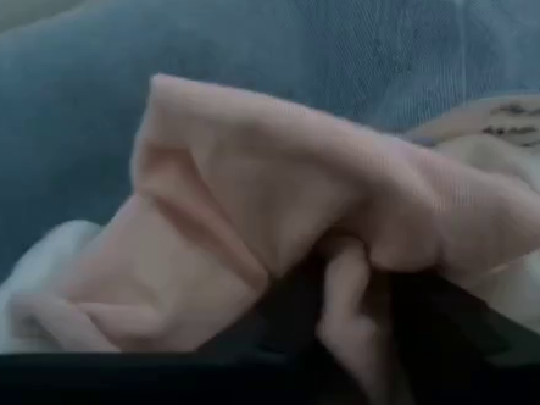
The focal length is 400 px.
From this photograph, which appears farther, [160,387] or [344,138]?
[344,138]

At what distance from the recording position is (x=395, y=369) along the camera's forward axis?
90 millimetres

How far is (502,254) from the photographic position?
0.269 feet

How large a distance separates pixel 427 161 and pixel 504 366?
47 mm

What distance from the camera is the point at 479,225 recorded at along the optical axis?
8.0 cm

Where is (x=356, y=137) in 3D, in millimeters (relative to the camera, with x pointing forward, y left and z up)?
(83, -19, 14)

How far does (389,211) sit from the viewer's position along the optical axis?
0.084m

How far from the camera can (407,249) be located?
0.086 meters

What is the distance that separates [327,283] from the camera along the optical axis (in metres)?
0.087

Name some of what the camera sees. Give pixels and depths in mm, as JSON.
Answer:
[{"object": "pale pink cloth", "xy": [344, 279], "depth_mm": 86}]

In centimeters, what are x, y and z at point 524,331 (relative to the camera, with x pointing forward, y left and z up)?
(6.0, -4.2, -2.1)

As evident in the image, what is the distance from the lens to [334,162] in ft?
0.272

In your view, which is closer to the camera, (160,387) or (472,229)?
(160,387)

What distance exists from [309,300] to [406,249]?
2.6cm

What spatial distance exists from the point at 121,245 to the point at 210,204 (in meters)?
0.024

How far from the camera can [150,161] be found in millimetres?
103

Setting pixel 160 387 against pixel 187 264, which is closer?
pixel 160 387

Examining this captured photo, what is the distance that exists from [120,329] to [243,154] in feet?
0.163
